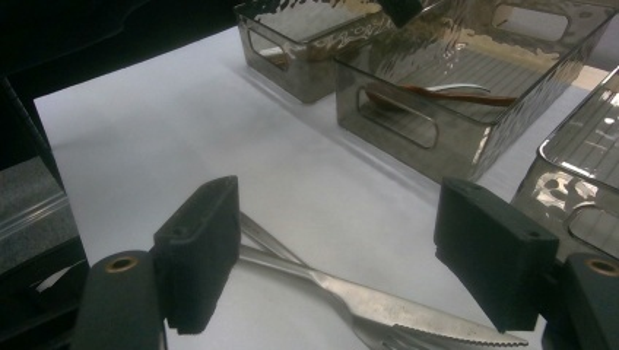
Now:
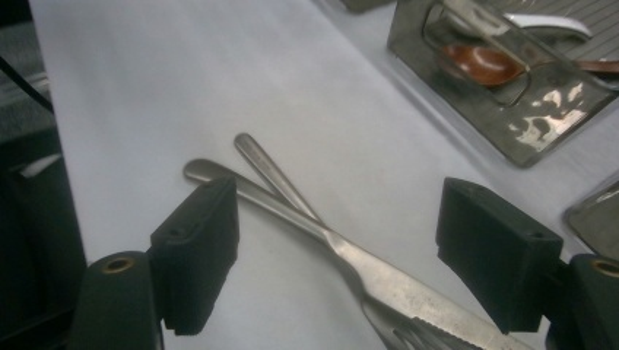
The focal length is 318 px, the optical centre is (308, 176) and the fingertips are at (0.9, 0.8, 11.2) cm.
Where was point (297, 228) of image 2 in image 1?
[288, 274]
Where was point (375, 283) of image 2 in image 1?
[358, 304]
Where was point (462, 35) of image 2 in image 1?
[388, 107]
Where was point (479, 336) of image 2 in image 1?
[448, 327]
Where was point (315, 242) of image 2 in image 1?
[304, 282]
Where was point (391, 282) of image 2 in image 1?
[371, 300]
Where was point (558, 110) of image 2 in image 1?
[463, 144]
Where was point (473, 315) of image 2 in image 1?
[442, 312]
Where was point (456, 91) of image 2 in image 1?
[395, 146]
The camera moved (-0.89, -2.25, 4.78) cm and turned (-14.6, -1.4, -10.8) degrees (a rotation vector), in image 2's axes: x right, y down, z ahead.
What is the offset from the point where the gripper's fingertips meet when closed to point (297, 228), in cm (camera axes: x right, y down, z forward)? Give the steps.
Same point in image 1: (288, 274)
Lens distortion: small
Without the rotation = (288, 274) rotated by (14.6, 1.4, 10.8) degrees = (287, 186)
Shift in y = 186 - 228 = -42 px
Pixels from centre = 186 - 176 = 10 px
Depth = (focal length * move down - pixels from centre * move ahead) / shift = (318 * (-2.25) - 10 * 4.78) / (-42) = (-715.5 - 47.8) / (-42) = -763.3 / (-42) = 18.2 cm
Right of the camera = (x - centre x) * depth / focal length = (297 - 308) * 18.2 / 318 = -0.6 cm
Down from the camera = (y - centre y) * depth / focal length = (228 - 176) * 18.2 / 318 = 3.0 cm
Offset = (right, down, depth) - fingertips = (-0.6, 3.0, 18.2) - (0.9, 0.8, 11.2) = (-1.5, 2.2, 7.0) cm
Is that point where the fingertips would close? no
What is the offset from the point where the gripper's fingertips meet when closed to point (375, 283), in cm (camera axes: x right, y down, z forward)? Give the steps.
Same point in image 1: (358, 304)
Lens distortion: small
Without the rotation = (358, 304) rotated by (14.6, 1.4, 10.8) degrees = (346, 225)
Shift in y = 225 - 283 = -58 px
Pixels from centre = 225 - 176 = 49 px
Depth = (focal length * move down - pixels from centre * move ahead) / shift = (318 * (-2.25) - 49 * 4.78) / (-58) = (-715.5 - 234.22) / (-58) = -949.72 / (-58) = 16.4 cm
Right of the camera = (x - centre x) * depth / focal length = (375 - 308) * 16.4 / 318 = 3.5 cm
Down from the camera = (y - centre y) * depth / focal length = (283 - 176) * 16.4 / 318 = 5.5 cm
Offset = (right, down, depth) - fingertips = (3.5, 5.5, 16.4) - (0.9, 0.8, 11.2) = (2.6, 4.7, 5.2) cm
Is that point where the fingertips would close? no
